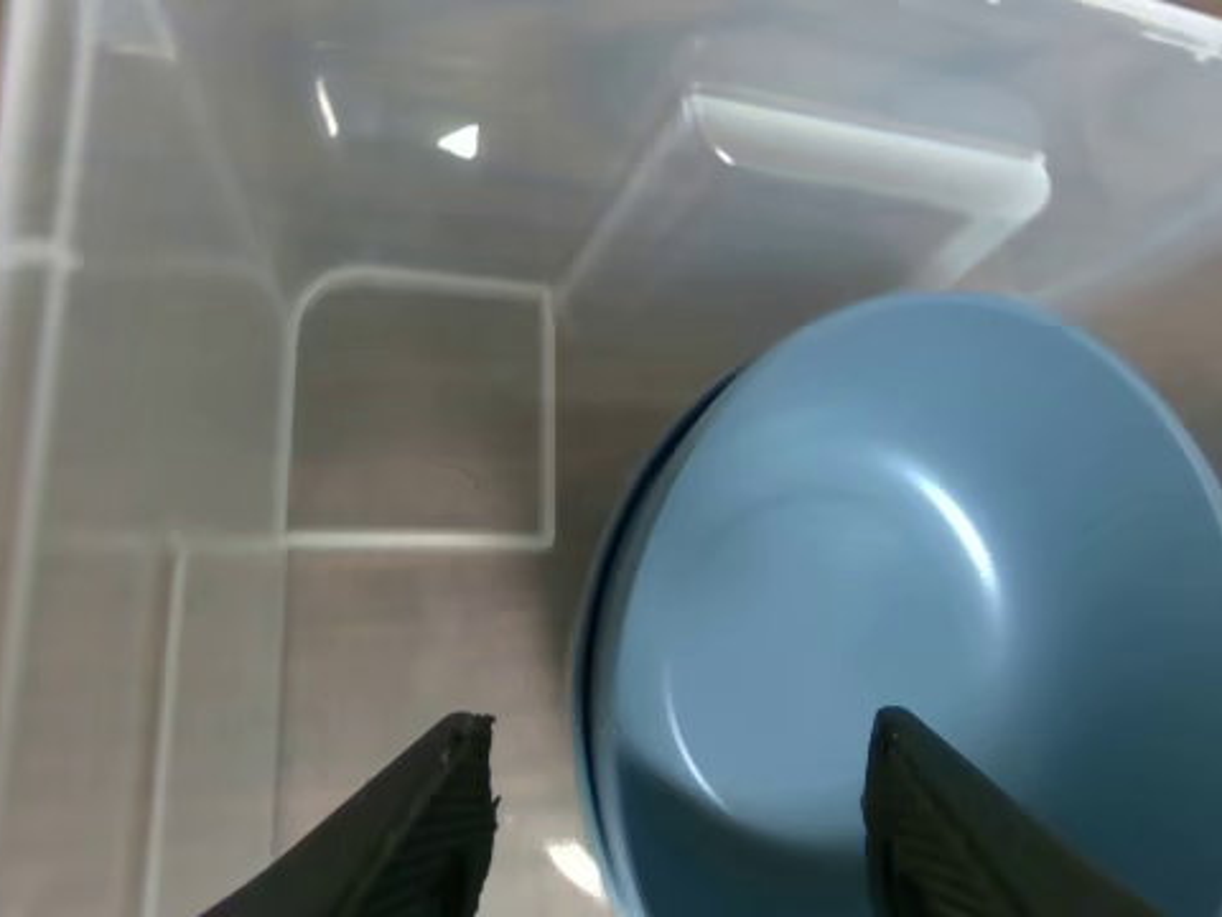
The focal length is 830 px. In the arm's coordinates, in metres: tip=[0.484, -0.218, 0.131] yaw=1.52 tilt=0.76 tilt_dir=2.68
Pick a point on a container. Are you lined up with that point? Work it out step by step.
Container: at (403, 238)
Spot straight below the gripper: (473, 695)
Gap right in the image ≈ -0.029 m
Gap up in the image ≈ 0.112 m
Image right, in the arm's axes = (cos(yaw), sin(yaw)) = (cos(1.52), sin(1.52)) = (0.051, 0.999)
Image up, in the arm's axes = (-sin(yaw), cos(yaw)) = (-0.999, 0.051)
Move = gap right · image right + gap up · image up = -0.029 · (0.051, 0.999) + 0.112 · (-0.999, 0.051) = (-0.113, -0.023) m
Goal = tip + move = (0.484, -0.218) + (-0.113, -0.023) = (0.371, -0.241) m
Distance to move = √((-0.113)² + (-0.023)²) = 0.115 m
Lined up (within 0.02 m)? 0.115 ≥ 0.02, so no
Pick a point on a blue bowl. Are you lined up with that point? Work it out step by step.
Blue bowl: at (922, 533)
Spot straight below the gripper: (473, 695)
Gap right in the image ≈ 0.103 m
Gap up in the image ≈ 0.042 m
Image right, in the arm's axes = (cos(yaw), sin(yaw)) = (cos(1.52), sin(1.52)) = (0.051, 0.999)
Image up, in the arm's axes = (-sin(yaw), cos(yaw)) = (-0.999, 0.051)
Move = gap right · image right + gap up · image up = 0.103 · (0.051, 0.999) + 0.042 · (-0.999, 0.051) = (-0.037, 0.105) m
Goal = tip + move = (0.484, -0.218) + (-0.037, 0.105) = (0.447, -0.113) m
Distance to move = √((-0.037)² + 0.105²) = 0.111 m
Lined up (within 0.02 m)? 0.111 ≥ 0.02, so no
